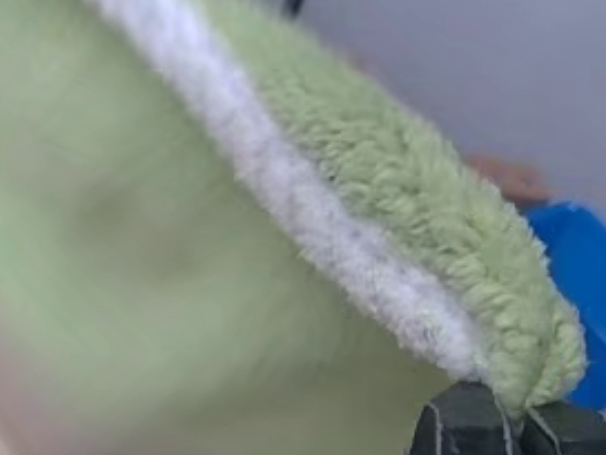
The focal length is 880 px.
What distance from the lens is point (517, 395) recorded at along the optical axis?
89 mm

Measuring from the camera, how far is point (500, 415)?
3.10 inches

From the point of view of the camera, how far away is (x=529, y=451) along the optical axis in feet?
0.26

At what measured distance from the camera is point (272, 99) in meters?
0.11

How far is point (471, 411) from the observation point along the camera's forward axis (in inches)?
3.13

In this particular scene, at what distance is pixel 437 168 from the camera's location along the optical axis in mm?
108

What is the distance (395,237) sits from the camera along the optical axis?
0.10 m
